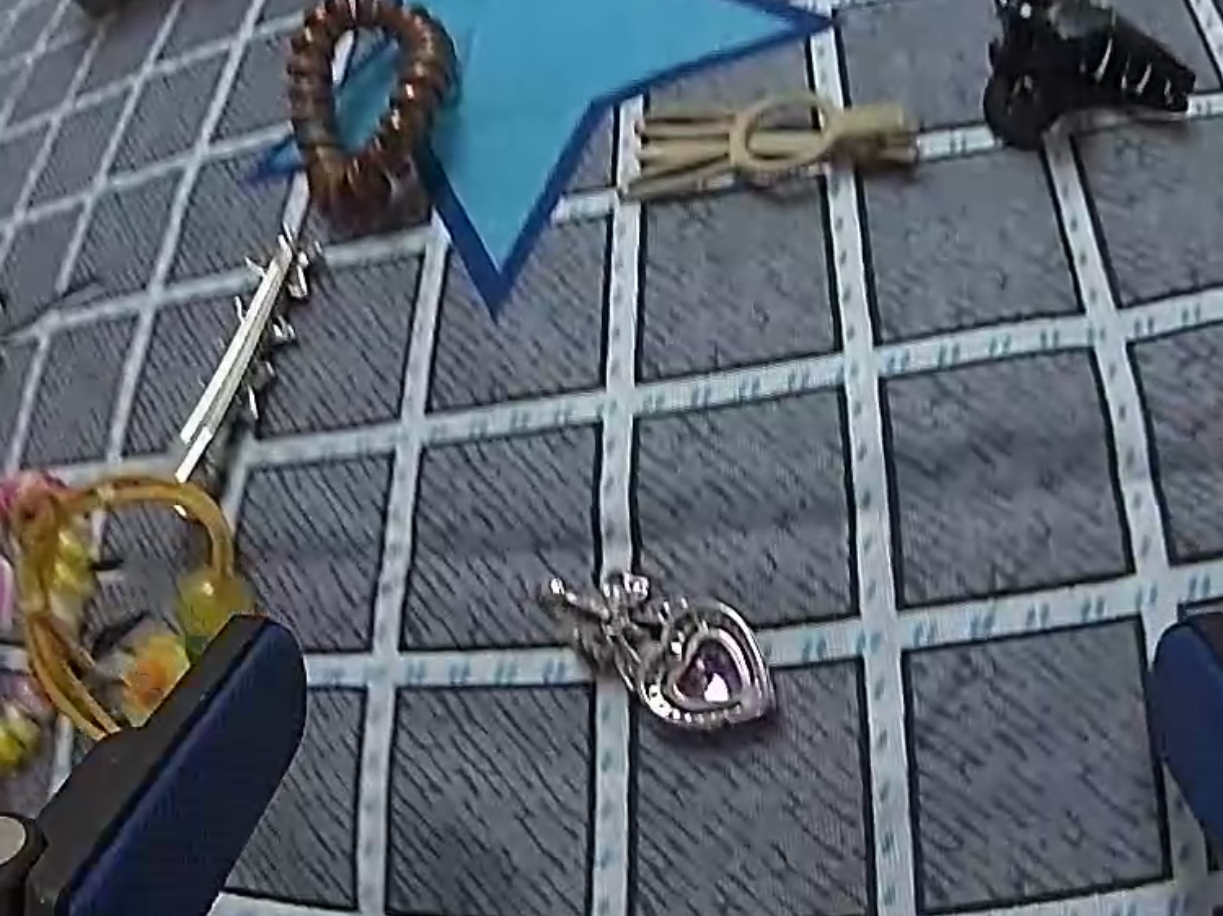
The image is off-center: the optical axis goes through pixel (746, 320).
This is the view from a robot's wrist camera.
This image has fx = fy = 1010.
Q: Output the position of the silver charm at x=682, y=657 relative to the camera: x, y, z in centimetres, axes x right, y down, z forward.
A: (-0.6, 4.5, 13.7)
